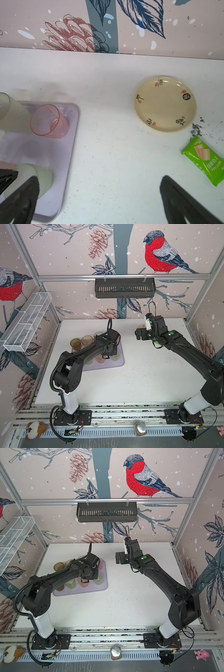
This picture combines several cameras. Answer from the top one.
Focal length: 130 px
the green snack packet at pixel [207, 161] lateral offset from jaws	22.6 centimetres right
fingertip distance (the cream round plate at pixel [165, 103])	30.9 centimetres
